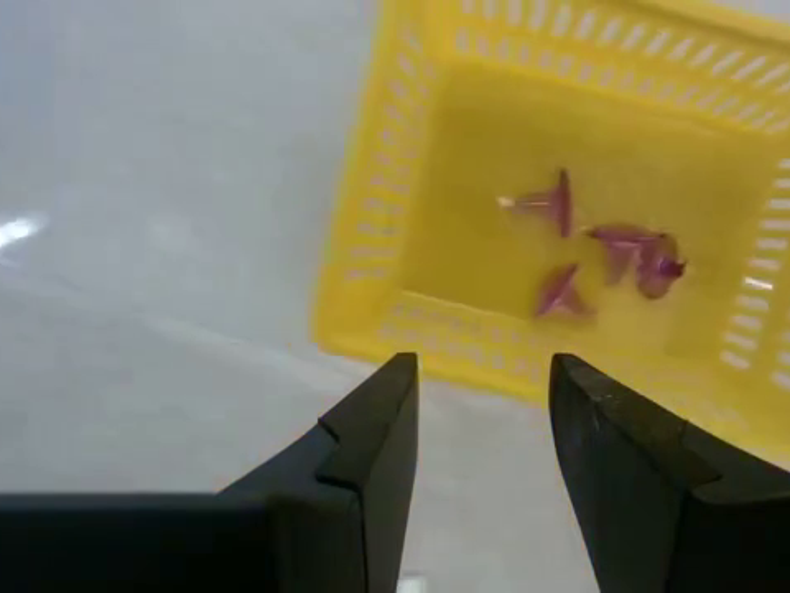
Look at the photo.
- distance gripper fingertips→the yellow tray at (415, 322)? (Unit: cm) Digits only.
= 7.5
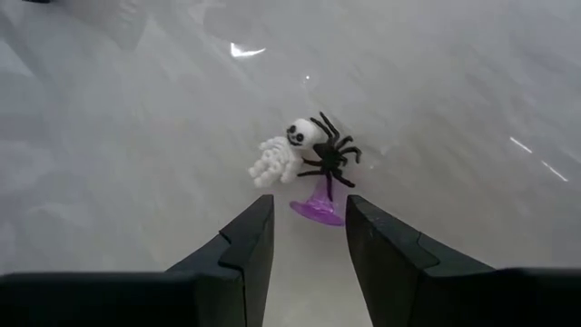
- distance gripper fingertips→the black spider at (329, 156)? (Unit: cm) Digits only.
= 2.3
